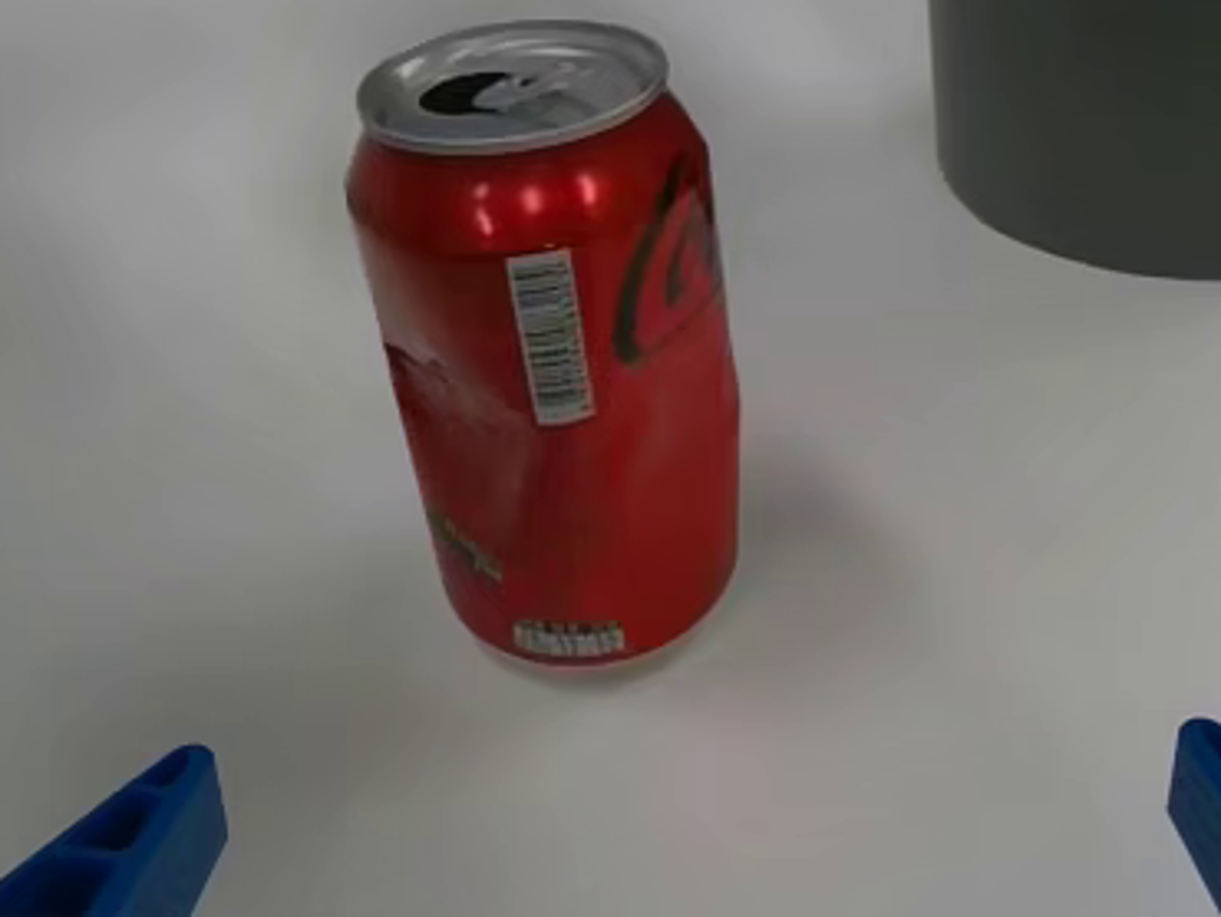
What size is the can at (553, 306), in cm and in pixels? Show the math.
Physical size ≈ 13.3 cm
Edges: (498, 28), (624, 659)
Size in the image = sqrt((624 - 498)^2 + (659 - 28)^2) = 643 px
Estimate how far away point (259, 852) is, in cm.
24.7
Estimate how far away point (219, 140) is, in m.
0.511
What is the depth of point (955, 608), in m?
0.302
